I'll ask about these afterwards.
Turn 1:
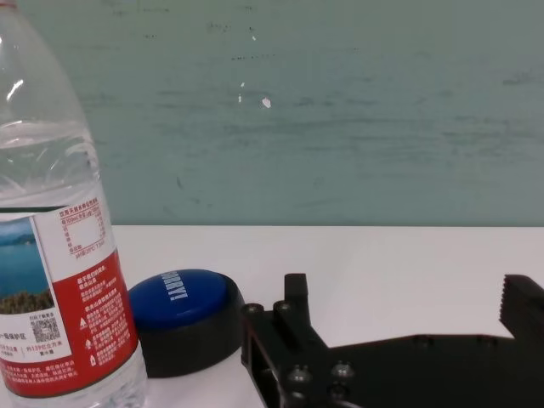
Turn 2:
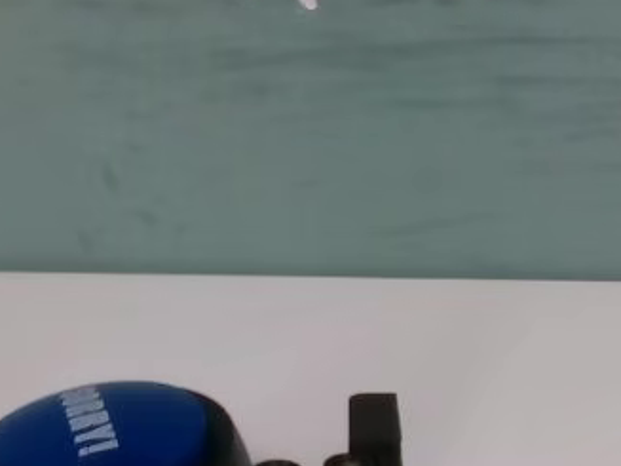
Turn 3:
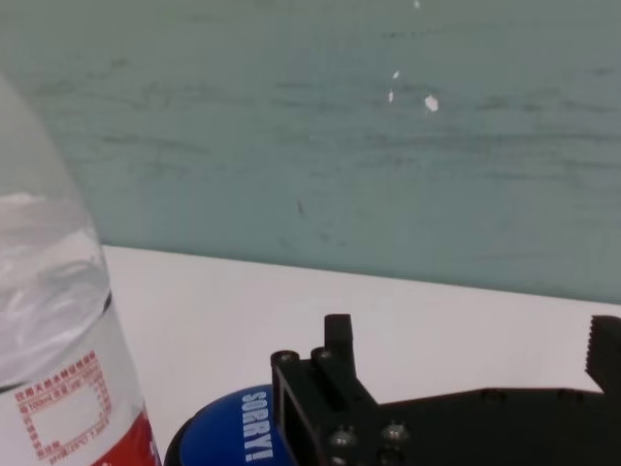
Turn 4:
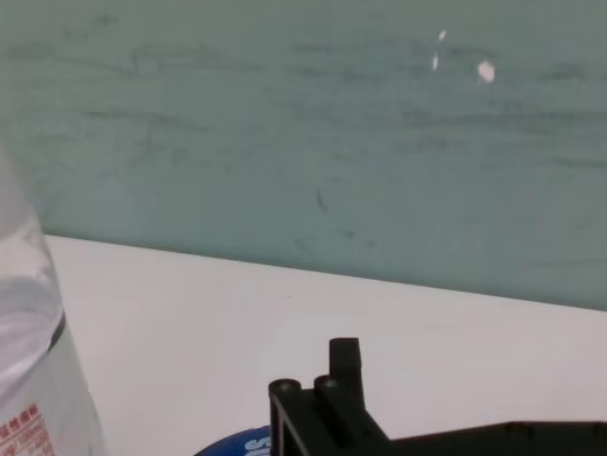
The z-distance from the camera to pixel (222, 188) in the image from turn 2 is 52 cm.
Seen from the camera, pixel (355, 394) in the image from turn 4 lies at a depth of 14 cm.
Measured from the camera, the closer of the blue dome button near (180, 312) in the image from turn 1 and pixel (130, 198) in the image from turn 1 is the blue dome button near (180, 312) in the image from turn 1.
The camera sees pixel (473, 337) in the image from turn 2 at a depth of 44 cm.
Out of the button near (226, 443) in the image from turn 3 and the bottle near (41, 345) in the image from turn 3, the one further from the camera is the button.
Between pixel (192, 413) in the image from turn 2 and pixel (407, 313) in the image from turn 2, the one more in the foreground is pixel (192, 413) in the image from turn 2.
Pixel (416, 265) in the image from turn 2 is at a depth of 51 cm.
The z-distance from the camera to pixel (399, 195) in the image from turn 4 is 40 cm.
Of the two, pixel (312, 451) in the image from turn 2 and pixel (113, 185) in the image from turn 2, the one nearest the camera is pixel (312, 451) in the image from turn 2.
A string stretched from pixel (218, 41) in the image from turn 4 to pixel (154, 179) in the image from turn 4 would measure 12 cm.
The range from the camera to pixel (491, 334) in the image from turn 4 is 36 cm.
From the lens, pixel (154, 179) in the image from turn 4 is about 50 cm away.
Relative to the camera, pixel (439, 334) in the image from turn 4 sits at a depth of 36 cm.
